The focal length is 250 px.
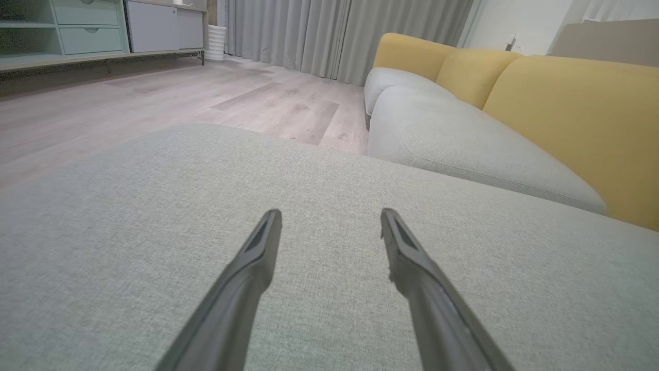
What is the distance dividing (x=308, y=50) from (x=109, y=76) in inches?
90.56

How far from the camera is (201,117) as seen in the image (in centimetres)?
137.3

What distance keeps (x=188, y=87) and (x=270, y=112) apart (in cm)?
68.0

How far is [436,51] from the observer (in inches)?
93.50

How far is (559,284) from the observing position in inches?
8.55

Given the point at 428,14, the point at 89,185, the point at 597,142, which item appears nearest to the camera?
the point at 89,185

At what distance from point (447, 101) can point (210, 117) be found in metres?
1.22

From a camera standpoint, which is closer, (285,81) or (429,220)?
(429,220)

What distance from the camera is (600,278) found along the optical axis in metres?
0.23

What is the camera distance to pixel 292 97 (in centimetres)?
212.4

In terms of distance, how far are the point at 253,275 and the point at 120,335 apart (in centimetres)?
12.2

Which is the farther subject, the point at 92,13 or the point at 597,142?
the point at 92,13

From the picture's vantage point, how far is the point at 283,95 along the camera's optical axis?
2.16 meters

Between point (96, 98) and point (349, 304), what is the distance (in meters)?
1.83

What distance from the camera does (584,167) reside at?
0.73m

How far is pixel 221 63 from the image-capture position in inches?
111.93

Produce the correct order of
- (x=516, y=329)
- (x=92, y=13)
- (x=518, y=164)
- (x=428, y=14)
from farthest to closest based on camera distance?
(x=428, y=14) > (x=92, y=13) > (x=518, y=164) > (x=516, y=329)

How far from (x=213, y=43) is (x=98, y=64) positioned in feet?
3.95

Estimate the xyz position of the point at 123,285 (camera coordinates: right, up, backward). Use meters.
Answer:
(-0.131, -0.056, -0.156)

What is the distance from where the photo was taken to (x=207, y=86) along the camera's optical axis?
1.93 m

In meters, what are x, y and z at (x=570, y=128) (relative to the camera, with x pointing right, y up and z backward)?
(0.817, 0.234, -0.822)

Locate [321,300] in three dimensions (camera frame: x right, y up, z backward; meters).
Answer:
(-0.005, -0.070, -0.170)

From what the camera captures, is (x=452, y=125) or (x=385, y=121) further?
(x=385, y=121)
